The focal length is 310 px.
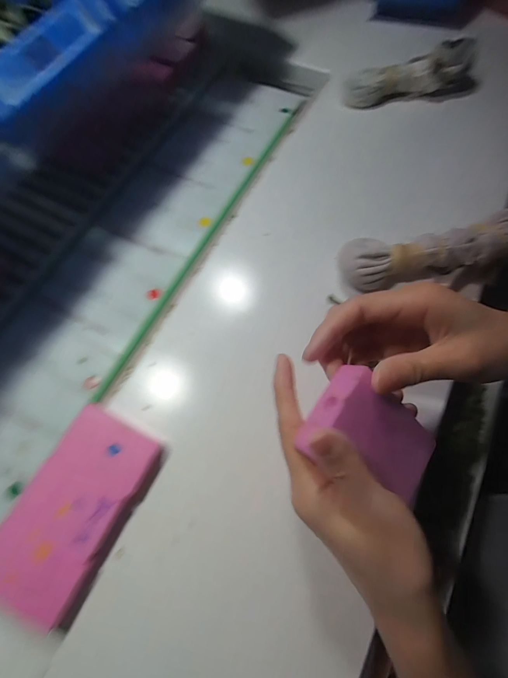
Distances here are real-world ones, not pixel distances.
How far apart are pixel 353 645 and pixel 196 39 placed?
63.6 centimetres

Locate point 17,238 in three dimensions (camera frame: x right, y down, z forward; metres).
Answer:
(-0.251, -0.107, 0.329)

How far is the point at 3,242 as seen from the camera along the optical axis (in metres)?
0.325

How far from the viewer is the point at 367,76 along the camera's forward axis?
1.155 feet

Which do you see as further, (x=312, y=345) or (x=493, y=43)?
(x=493, y=43)

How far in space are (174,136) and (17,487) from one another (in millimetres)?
394

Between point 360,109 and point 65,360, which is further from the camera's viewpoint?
point 360,109

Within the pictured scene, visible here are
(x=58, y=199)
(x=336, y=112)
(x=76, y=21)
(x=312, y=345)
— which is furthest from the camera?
(x=336, y=112)

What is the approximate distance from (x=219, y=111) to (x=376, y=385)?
38.9cm

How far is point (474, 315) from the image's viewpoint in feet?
0.555

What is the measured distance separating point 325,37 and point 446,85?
0.722 feet

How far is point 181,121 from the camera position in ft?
1.252

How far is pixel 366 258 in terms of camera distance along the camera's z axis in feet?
0.902

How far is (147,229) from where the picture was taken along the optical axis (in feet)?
1.073

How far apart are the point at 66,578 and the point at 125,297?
217 millimetres

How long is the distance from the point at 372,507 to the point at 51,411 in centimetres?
25.2

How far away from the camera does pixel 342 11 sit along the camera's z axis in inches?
16.35

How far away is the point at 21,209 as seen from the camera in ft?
1.116

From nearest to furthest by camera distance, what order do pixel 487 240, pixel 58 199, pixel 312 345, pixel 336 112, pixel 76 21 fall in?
pixel 312 345 < pixel 76 21 < pixel 487 240 < pixel 58 199 < pixel 336 112

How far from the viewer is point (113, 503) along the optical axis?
8.84 inches

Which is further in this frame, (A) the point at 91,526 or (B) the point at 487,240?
(B) the point at 487,240

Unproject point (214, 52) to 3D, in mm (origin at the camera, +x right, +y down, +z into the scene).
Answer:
(-51, -377, 409)

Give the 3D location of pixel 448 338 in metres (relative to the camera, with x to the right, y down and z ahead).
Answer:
(0.107, 0.000, 0.171)
